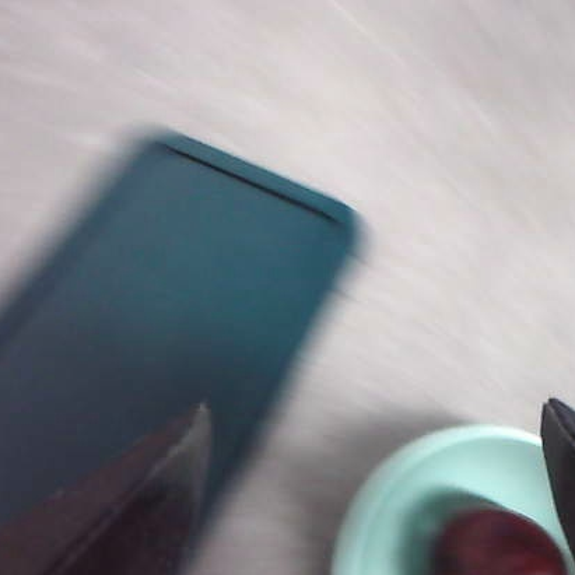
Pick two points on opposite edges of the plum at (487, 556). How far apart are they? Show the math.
Real size ~ 5.2 cm
Endpoints: (434, 556), (561, 556)
Size in pixels = 561 - 434 = 127 px
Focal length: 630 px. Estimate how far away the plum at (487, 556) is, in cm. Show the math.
Distance = focal length * real size / size in pixels = 630 * 5.2 / 127 = 25.8 cm
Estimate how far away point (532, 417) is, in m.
0.320
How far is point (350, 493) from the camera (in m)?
0.302
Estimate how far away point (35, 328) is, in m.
0.336
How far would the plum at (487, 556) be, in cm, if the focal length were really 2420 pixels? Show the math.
Distance = focal length * real size / size in pixels = 2420 * 5.2 / 127 = 99.1 cm
